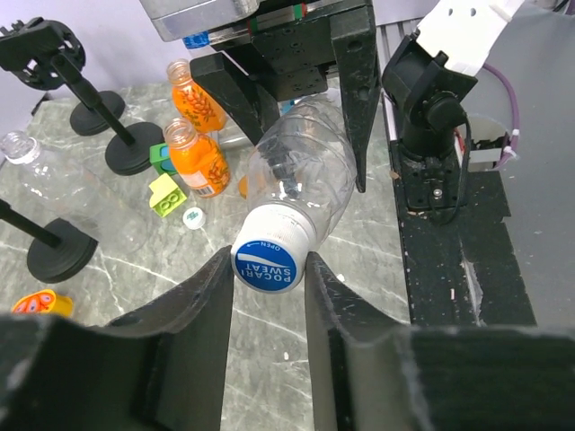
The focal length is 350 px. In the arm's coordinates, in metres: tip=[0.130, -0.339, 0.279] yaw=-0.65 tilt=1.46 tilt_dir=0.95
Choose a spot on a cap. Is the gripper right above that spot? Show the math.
Cap: at (276, 238)
Spot straight below the gripper: (272, 259)
Offset right in the picture ≈ 0.007 m
Offset up in the picture ≈ -0.003 m
Picture right, in the arm's axes = (cos(yaw), sin(yaw)) = (cos(-0.65), sin(-0.65)) = (0.796, -0.605)
Picture up, in the arm's axes = (-sin(yaw), cos(yaw)) = (0.605, 0.796)
Move = offset right × picture right + offset up × picture up = 0.007 × (0.796, -0.605) + (-0.003) × (0.605, 0.796) = (0.004, -0.007) m
Goal = tip + move = (0.130, -0.339) + (0.004, -0.007) = (0.134, -0.346) m
Distance to move = √(0.004² + (-0.007)²) = 0.008 m
Lined up (within 0.02 m)? 0.008 < 0.02, so yes
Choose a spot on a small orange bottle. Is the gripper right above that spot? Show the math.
Small orange bottle: at (194, 103)
Spot straight below the gripper: (272, 259)
Offset right in the picture ≈ -0.184 m
Offset up in the picture ≈ 0.366 m
Picture right, in the arm's axes = (cos(yaw), sin(yaw)) = (cos(-0.65), sin(-0.65)) = (0.796, -0.605)
Picture up, in the arm's axes = (-sin(yaw), cos(yaw)) = (0.605, 0.796)
Move = offset right × picture right + offset up × picture up = -0.184 × (0.796, -0.605) + 0.366 × (0.605, 0.796) = (0.075, 0.403) m
Goal = tip + move = (0.130, -0.339) + (0.075, 0.403) = (0.205, 0.064) m
Distance to move = √(0.075² + 0.403²) = 0.410 m
Lined up (within 0.02 m)? 0.410 ≥ 0.02, so no
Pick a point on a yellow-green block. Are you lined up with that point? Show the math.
Yellow-green block: at (168, 197)
Spot straight below the gripper: (272, 259)
Offset right in the picture ≈ -0.225 m
Offset up in the picture ≈ 0.231 m
Picture right, in the arm's axes = (cos(yaw), sin(yaw)) = (cos(-0.65), sin(-0.65)) = (0.796, -0.605)
Picture up, in the arm's axes = (-sin(yaw), cos(yaw)) = (0.605, 0.796)
Move = offset right × picture right + offset up × picture up = -0.225 × (0.796, -0.605) + 0.231 × (0.605, 0.796) = (-0.039, 0.320) m
Goal = tip + move = (0.130, -0.339) + (-0.039, 0.320) = (0.091, -0.019) m
Distance to move = √((-0.039)² + 0.320²) = 0.322 m
Lined up (within 0.02 m)? 0.322 ≥ 0.02, so no
